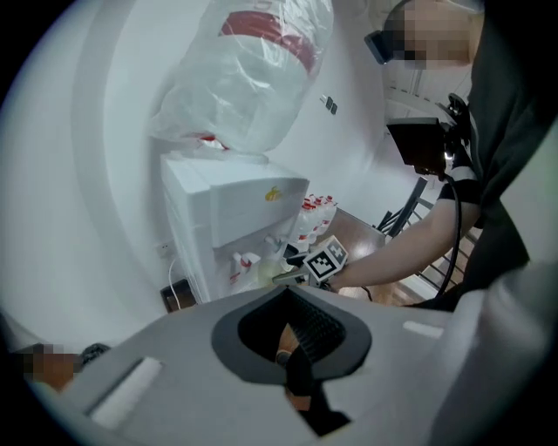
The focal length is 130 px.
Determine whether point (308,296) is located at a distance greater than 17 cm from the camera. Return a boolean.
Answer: False
